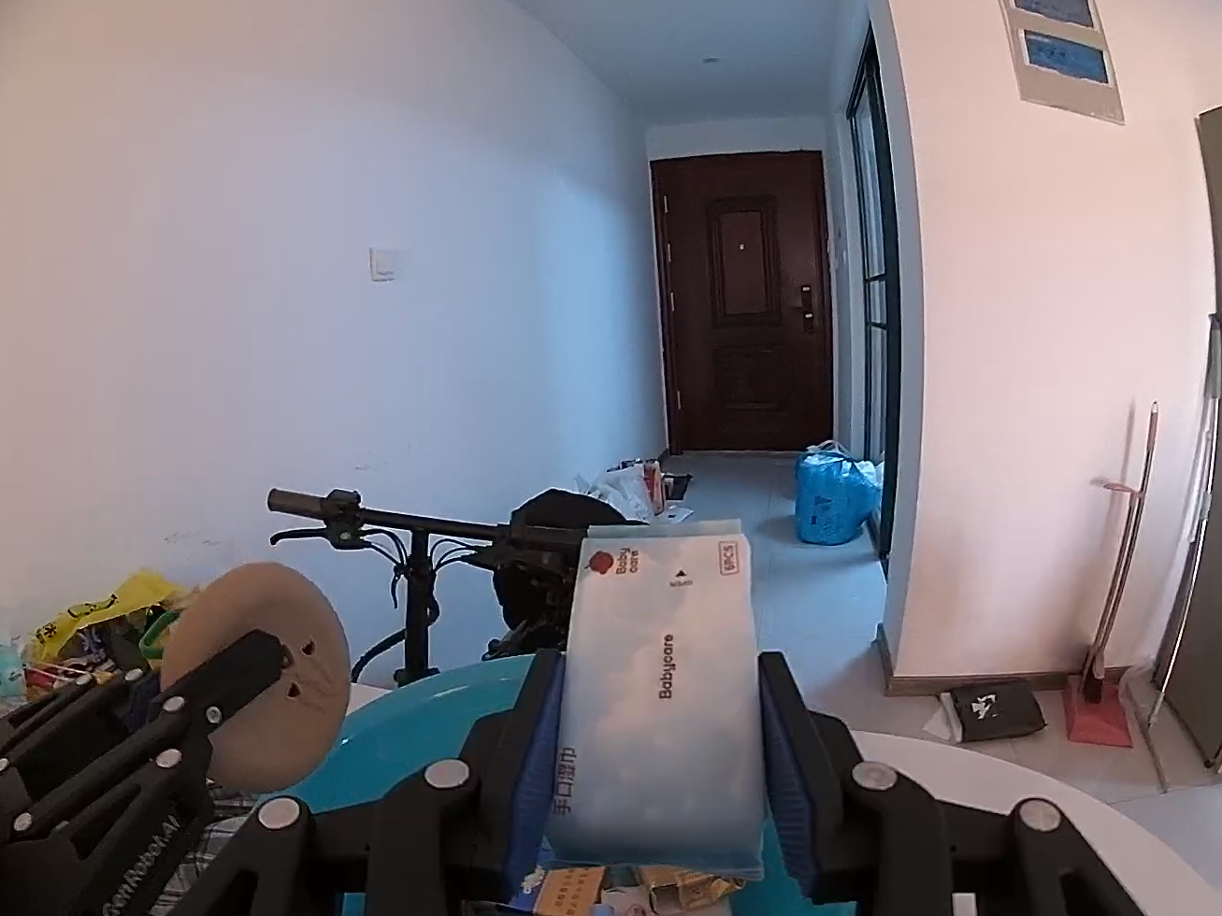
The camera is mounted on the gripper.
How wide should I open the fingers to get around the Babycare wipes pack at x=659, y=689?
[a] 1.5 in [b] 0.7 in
[a] 1.5 in
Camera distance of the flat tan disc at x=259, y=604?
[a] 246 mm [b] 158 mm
[b] 158 mm
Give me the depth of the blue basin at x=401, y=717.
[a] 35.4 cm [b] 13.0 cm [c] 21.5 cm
[a] 35.4 cm
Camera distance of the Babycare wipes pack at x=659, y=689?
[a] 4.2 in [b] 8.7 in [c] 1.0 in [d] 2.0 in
[a] 4.2 in
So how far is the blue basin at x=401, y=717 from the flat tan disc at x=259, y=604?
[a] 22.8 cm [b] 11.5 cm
[a] 22.8 cm
